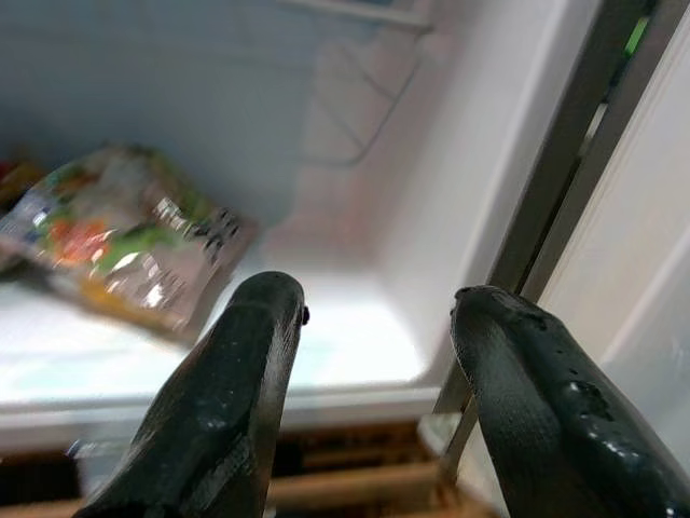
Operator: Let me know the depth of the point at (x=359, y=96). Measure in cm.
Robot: about 35.6 cm
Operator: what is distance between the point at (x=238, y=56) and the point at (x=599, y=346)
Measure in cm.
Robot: about 30.1 cm
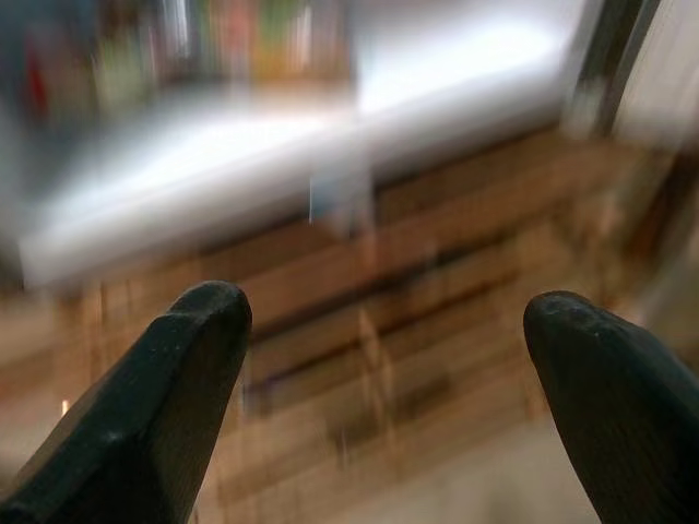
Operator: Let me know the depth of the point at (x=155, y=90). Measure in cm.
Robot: about 27.1 cm
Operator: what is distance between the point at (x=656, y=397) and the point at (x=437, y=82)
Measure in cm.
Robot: about 25.2 cm
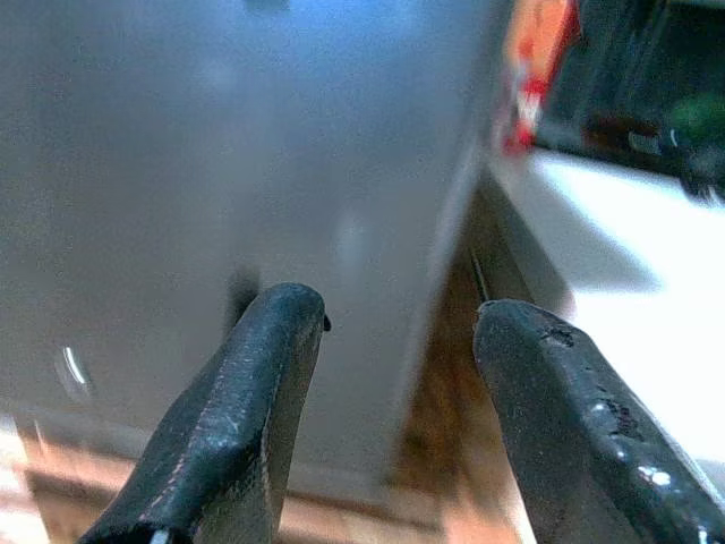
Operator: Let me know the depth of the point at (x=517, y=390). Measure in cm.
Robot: about 8.1 cm
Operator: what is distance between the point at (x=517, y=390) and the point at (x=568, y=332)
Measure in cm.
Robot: about 1.4 cm
